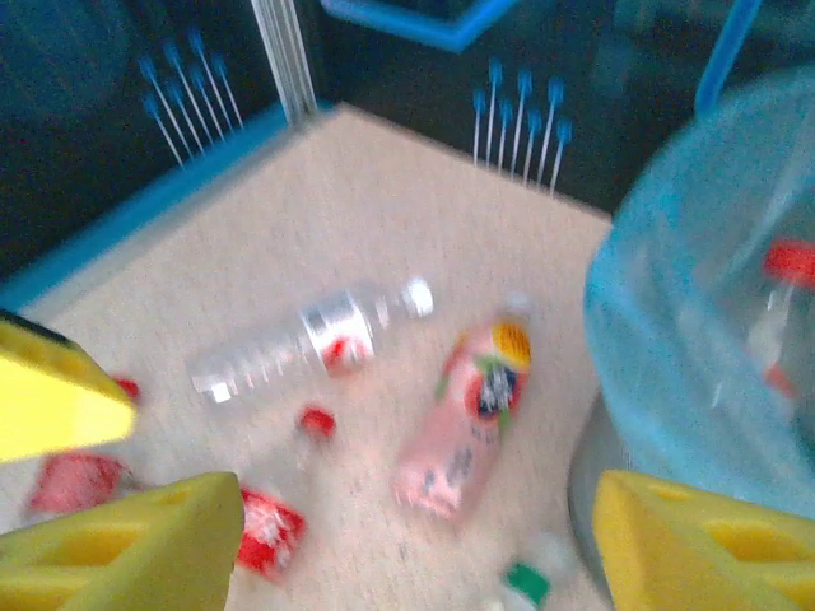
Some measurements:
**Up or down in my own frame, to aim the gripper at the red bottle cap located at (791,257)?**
You'd move down.

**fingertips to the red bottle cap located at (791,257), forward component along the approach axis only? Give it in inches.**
The red bottle cap located at (791,257): 7.6 inches.

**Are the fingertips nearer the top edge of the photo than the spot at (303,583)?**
Yes.

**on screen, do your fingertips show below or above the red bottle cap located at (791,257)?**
The fingertips appear below the red bottle cap located at (791,257) in the picture.

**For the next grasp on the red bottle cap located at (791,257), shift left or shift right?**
Going by the photo, right.

